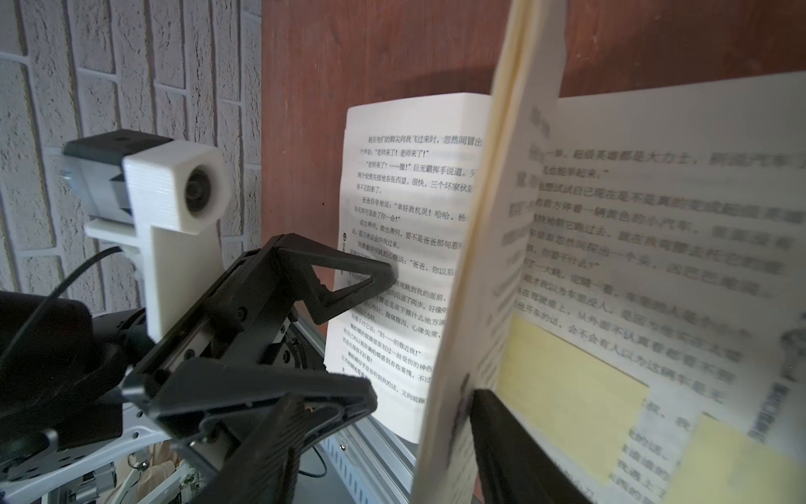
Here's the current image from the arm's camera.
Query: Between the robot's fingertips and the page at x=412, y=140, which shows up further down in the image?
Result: the robot's fingertips
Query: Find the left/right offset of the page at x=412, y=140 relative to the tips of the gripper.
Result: right: 1.4 centimetres
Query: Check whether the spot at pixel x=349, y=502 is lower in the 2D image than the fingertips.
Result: yes
